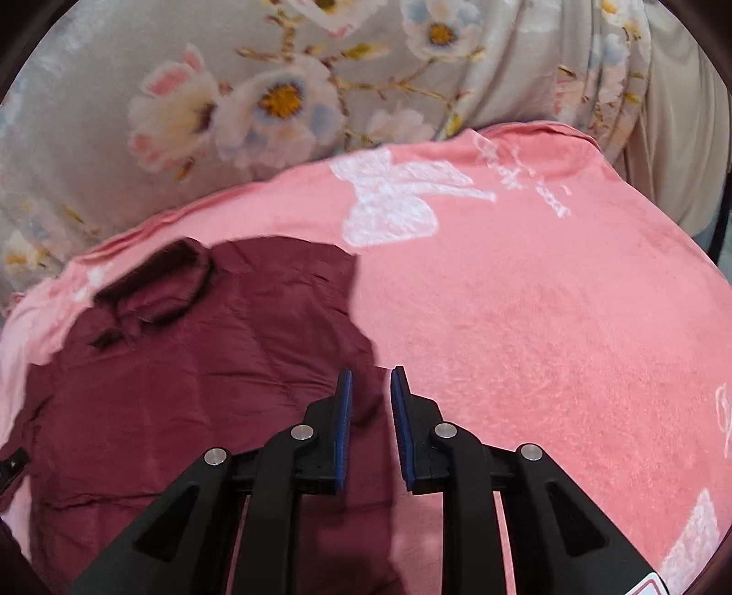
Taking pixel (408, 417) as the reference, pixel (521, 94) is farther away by 0.302 m.
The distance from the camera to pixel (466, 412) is 0.164 m.
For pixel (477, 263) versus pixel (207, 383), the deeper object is pixel (477, 263).
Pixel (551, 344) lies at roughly 0.184 m from the camera.
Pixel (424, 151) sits 0.449 m from the camera.
